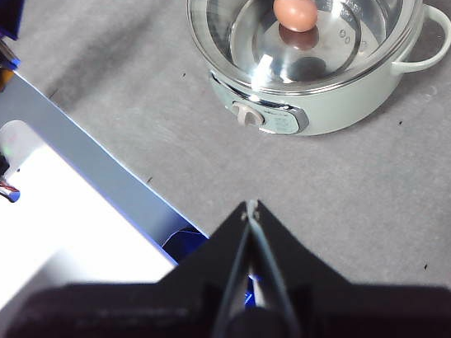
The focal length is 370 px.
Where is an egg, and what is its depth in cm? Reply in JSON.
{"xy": [296, 14], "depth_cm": 42.1}
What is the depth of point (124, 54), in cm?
57.0
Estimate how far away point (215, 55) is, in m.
0.383
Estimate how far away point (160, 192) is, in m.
0.488
